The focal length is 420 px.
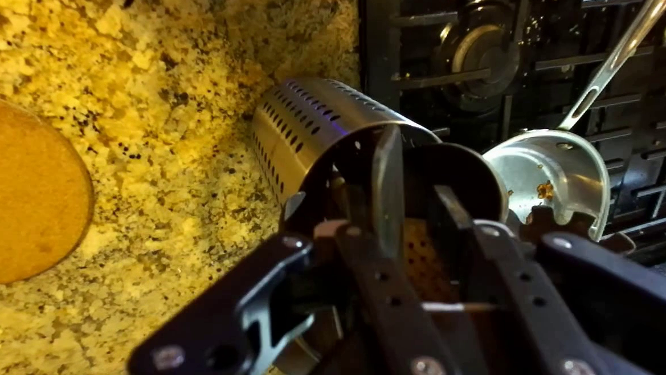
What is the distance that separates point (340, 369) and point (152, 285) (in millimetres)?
421

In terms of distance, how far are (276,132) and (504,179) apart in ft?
1.041

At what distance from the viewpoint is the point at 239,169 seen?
42.7cm

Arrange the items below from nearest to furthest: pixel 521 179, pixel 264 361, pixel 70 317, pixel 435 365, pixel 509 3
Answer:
1. pixel 435 365
2. pixel 264 361
3. pixel 70 317
4. pixel 509 3
5. pixel 521 179

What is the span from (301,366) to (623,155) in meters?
0.566

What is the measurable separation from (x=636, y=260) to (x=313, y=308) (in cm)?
76.2

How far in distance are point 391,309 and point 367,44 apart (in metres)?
0.362

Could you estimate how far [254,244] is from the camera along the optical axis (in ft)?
1.539

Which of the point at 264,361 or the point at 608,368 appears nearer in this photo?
the point at 608,368

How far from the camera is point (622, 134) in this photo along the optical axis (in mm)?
577

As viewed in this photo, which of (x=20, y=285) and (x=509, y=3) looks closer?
(x=20, y=285)

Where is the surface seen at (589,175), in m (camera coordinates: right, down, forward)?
(0.306, -0.015, 0.505)

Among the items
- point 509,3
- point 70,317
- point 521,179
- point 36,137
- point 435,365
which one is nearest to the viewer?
point 435,365

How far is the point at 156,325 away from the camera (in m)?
0.467

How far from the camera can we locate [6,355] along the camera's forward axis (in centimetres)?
42.2

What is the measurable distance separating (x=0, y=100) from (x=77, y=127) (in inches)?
2.23

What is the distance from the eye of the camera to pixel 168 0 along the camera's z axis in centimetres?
34.8

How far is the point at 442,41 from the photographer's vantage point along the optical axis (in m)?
0.474

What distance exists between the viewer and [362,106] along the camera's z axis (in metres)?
0.297

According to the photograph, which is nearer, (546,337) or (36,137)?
(546,337)

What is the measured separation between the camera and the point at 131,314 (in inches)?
17.78

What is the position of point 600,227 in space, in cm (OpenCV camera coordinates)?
(33.3, 5.0, 52.8)

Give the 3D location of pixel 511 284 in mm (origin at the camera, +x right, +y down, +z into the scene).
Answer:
(41, 22, 96)
